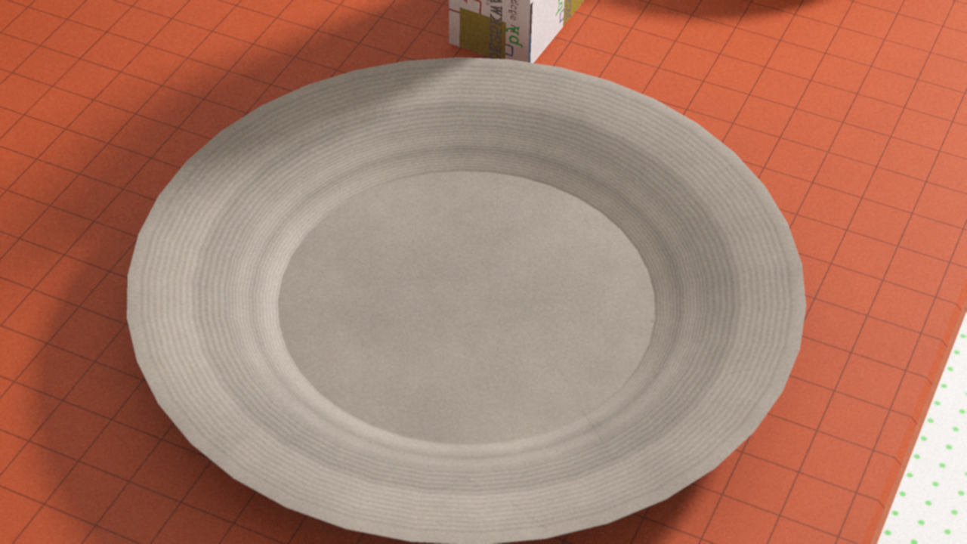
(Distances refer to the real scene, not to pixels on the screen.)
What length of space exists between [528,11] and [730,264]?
4.46 inches

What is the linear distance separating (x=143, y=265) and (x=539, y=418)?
0.117 m

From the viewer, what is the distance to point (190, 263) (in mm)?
503

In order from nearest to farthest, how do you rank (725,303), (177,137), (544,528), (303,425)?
(544,528) → (303,425) → (725,303) → (177,137)

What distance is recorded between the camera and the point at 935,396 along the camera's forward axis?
4.396ft

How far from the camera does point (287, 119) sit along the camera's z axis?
1.785 feet

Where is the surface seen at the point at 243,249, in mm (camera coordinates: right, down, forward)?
(-67, -6, 512)

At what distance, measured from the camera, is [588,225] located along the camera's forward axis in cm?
52.8

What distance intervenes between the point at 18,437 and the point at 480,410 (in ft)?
0.395

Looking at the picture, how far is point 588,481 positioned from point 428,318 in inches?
2.98

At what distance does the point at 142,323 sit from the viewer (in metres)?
0.484

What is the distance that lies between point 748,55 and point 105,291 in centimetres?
22.1

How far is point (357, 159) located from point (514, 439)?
0.369 ft

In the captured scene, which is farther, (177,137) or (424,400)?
(177,137)

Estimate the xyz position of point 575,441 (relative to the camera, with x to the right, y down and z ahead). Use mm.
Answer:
(23, 43, 466)

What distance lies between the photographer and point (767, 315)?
490 millimetres

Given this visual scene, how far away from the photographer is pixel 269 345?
49.1 cm

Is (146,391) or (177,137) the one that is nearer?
(146,391)

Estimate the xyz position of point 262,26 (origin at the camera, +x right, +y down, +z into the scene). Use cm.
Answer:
(-7.2, -8.0, 59.8)

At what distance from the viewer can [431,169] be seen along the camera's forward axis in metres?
0.543

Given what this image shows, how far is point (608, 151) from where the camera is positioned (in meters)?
0.541

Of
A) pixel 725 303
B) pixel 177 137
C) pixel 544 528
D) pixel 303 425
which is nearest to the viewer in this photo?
pixel 544 528

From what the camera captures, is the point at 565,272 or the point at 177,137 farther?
the point at 177,137
